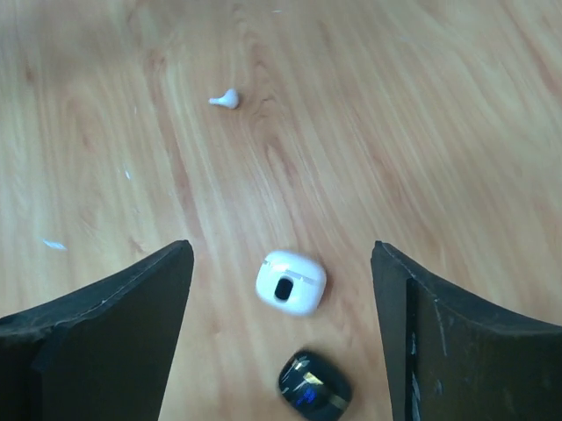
**Which is further off, pixel (65, 334) or pixel (366, 187)? Format: JSON**
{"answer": "pixel (366, 187)"}

**From pixel (484, 281), how far is pixel (137, 74)? Report lengths in cm. Format: JSON**
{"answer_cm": 38.5}

**Quick one: depth of pixel (163, 189)? Report lengths in cm. Format: JSON**
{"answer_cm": 36.6}

**the depth at pixel (484, 281)? Report lengths in cm. Format: JSON**
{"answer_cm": 27.5}

**How far do you reckon pixel (163, 189) is from pixel (129, 271)? Report lengths in cm. Format: JSON**
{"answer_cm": 26.2}

**In the actual world, pixel (65, 334) is how far from pixel (366, 187)? Report lengths in cm. Format: JSON**
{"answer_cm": 26.9}

**What's the z-distance of pixel (331, 320) from the camera? Report lengths in cm. Format: JSON**
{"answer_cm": 29.9}

